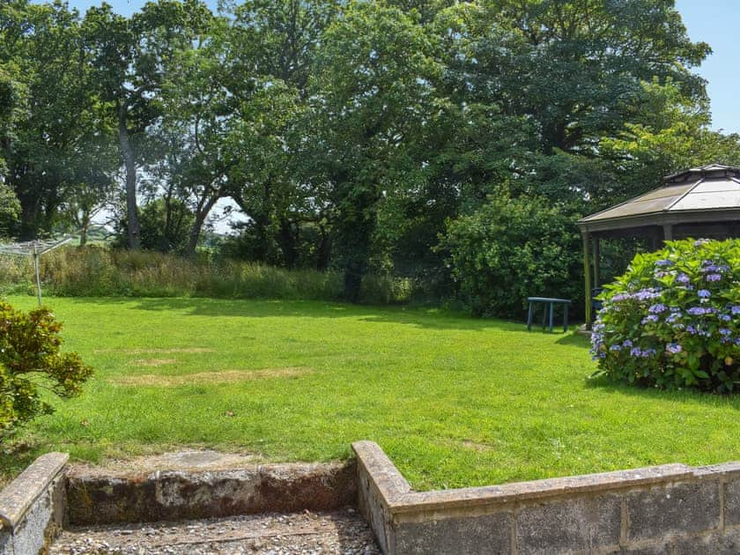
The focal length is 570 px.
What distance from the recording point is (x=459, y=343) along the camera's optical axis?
330 inches

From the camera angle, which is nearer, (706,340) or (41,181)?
(706,340)

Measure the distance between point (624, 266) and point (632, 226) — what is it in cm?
506

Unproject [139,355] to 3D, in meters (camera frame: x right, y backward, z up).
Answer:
(-2.79, -6.90, -0.95)

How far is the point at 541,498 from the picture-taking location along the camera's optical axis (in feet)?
8.51

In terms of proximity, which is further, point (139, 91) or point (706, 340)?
point (139, 91)

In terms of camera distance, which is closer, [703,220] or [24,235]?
[703,220]

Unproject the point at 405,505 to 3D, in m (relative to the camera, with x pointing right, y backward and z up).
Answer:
(0.15, -2.46, -0.98)

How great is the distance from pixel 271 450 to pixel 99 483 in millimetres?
946

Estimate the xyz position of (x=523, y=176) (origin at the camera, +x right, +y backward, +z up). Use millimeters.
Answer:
(4537, -16781, 2977)

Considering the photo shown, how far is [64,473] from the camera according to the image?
303 cm

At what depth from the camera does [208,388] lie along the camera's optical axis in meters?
5.02

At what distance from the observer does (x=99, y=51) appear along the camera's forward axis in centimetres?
2230

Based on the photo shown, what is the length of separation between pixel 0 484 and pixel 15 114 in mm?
21437

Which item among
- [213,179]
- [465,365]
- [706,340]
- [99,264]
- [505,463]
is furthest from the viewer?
[213,179]

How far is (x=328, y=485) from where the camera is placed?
3.21 meters

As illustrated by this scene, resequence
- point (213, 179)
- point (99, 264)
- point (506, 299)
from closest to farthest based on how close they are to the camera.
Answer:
point (506, 299)
point (99, 264)
point (213, 179)

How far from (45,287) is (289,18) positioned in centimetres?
1298

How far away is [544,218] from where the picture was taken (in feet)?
46.2

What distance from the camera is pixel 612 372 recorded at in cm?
545

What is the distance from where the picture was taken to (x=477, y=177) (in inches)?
704

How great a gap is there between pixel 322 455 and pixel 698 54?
66.8 ft

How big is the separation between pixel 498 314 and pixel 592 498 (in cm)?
1125
